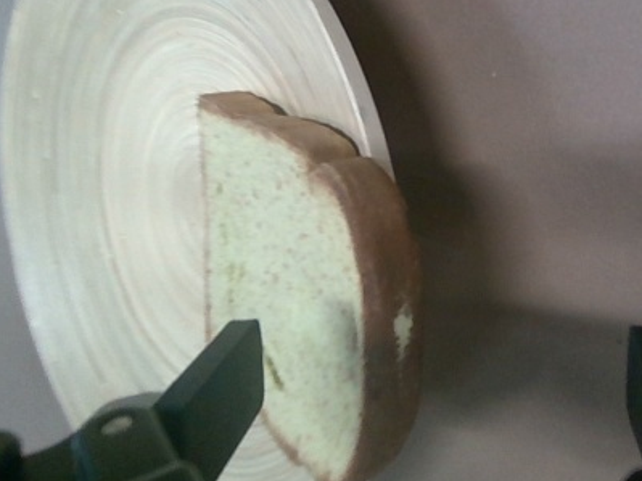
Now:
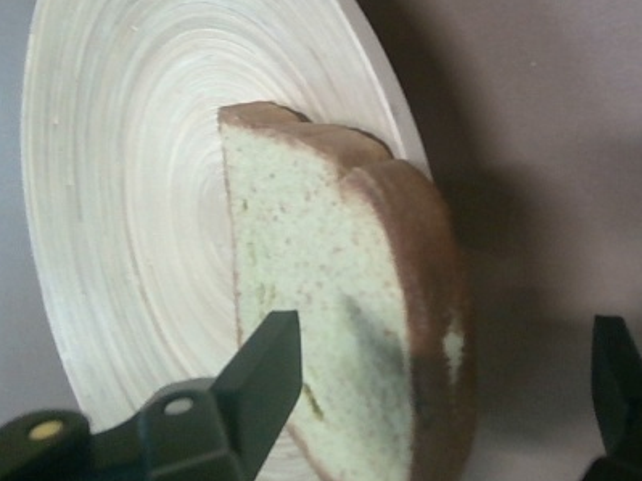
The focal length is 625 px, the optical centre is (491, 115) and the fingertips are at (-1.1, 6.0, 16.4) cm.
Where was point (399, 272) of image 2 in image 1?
[358, 259]
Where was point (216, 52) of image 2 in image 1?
[198, 41]
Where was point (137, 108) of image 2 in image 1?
[118, 88]
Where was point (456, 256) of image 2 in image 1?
[409, 247]
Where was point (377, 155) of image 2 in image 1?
[344, 151]
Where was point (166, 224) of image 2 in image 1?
[141, 201]
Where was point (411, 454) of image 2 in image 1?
[359, 421]
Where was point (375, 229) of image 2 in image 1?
[339, 219]
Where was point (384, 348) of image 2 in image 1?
[340, 326]
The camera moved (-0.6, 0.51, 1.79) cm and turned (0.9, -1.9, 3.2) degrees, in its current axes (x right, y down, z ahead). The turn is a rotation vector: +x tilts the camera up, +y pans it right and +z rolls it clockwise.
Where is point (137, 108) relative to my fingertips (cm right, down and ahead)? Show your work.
Match in image 1: (118, 88)
Lens distortion: small
With the camera's turn undone = (118, 88) rotated by (-0.9, 1.9, -3.2) degrees = (145, 118)
Parallax in y = 118 - 108 = 10 px
Pixels from centre = 118 - 115 = 3 px
Depth = (focal length * move down - pixels from centre * move ahead) / parallax = (625 * 0.51 - 3 * 1.79) / 10 = (318.75 - 5.37) / 10 = 313.38 / 10 = 31.3 cm
Right of the camera: about -17.9 cm
Down from the camera: about -0.3 cm
From the fingertips = (right, down, depth) - fingertips = (-17.9, -0.3, 31.3) - (-1.1, 6.0, 16.4) = (-16.8, -6.3, 14.9) cm
Between the fingers? no
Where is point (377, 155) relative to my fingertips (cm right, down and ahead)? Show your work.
Match in image 1: (344, 151)
Lens distortion: small
With the camera's turn undone = (344, 151) rotated by (-0.9, 1.9, -3.2) degrees = (368, 168)
Parallax in y = 168 - 155 = 13 px
Pixels from centre = 168 - 115 = 53 px
Depth = (focal length * move down - pixels from centre * move ahead) / parallax = (625 * 0.51 - 53 * 1.79) / 13 = (318.75 - 94.87) / 13 = 223.88 / 13 = 17.2 cm
Right of the camera = (x - centre x) * depth / focal length = (377 - 491) * 17.2 / 625 = -3.1 cm
Down from the camera = (y - centre y) * depth / focal length = (155 - 115) * 17.2 / 625 = 1.1 cm
From the fingertips = (right, down, depth) - fingertips = (-3.1, 1.1, 17.2) - (-1.1, 6.0, 16.4) = (-2.0, -4.9, 0.8) cm
Between the fingers? no
